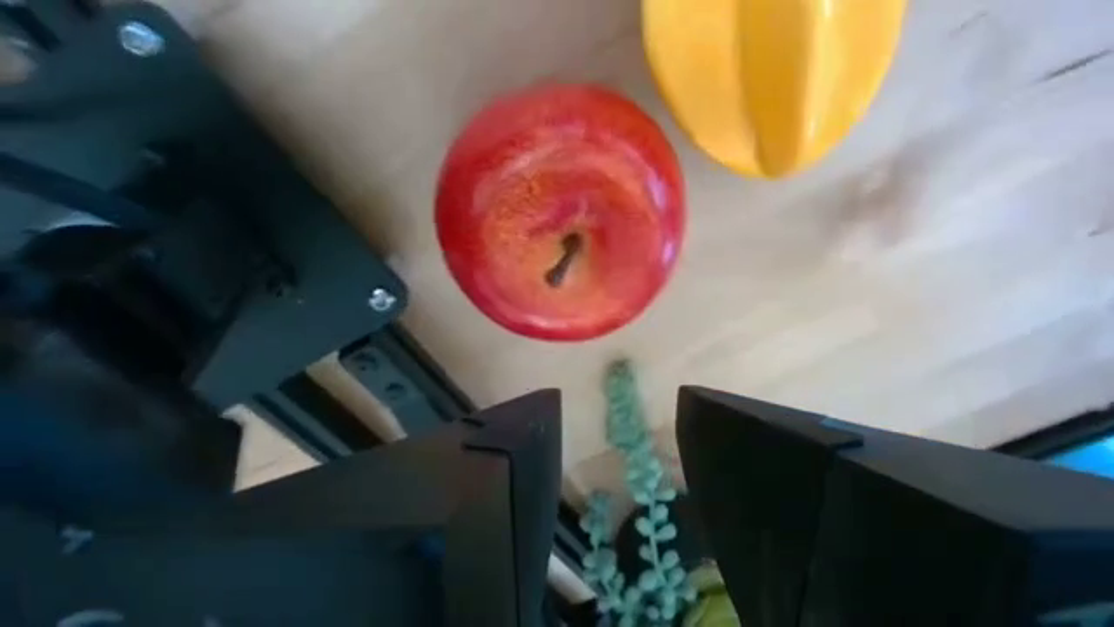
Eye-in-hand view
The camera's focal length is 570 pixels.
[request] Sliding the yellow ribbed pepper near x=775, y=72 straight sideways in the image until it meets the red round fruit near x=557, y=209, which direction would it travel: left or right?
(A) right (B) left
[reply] B
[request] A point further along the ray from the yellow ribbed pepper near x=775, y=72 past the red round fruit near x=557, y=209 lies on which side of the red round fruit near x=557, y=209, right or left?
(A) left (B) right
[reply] A
